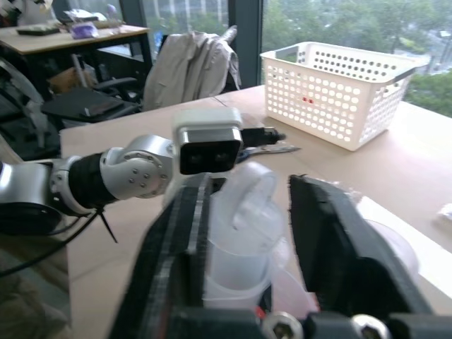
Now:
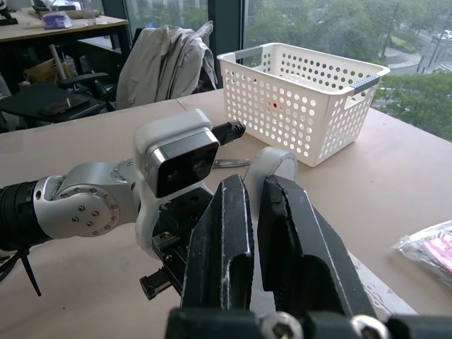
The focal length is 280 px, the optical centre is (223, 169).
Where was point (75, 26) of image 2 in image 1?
[102, 35]
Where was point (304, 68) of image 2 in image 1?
[338, 64]
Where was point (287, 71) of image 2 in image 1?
[320, 67]
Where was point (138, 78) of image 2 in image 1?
[166, 81]
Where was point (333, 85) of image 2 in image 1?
[367, 78]
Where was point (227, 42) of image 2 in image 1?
[245, 46]
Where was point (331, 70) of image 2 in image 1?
[365, 64]
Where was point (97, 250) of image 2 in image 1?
hidden
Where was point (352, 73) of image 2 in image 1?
[385, 66]
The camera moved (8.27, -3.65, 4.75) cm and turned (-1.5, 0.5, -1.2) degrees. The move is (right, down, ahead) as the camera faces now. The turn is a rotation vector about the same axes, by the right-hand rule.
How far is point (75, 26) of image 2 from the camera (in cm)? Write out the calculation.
Same point in image 1: (102, 35)
Lens distortion: small
Without the rotation = (102, 35) rotated by (1.5, -0.5, 1.2) degrees = (100, 23)
Shift in x = 100 - 75 = 25 px
Pixels from centre = 100 - 223 = -123 px
Depth = (focal length · move right - pixels from centre · move ahead) / shift = (280 · 8.27 - (-123) · 4.75) / 25 = (2315.6 - (-584.25)) / 25 = 2899.85 / 25 = 116.0 cm
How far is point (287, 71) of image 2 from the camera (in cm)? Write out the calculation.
Same point in image 1: (320, 67)
Lens distortion: small
Without the rotation = (320, 67) rotated by (1.5, -0.5, 1.2) degrees = (320, 61)
Shift in x = 320 - 287 = 33 px
Pixels from centre = 320 - 223 = 97 px
Depth = (focal length · move right - pixels from centre · move ahead) / shift = (280 · 8.27 - 97 · 4.75) / 33 = (2315.6 - 460.75) / 33 = 1854.85 / 33 = 56.2 cm
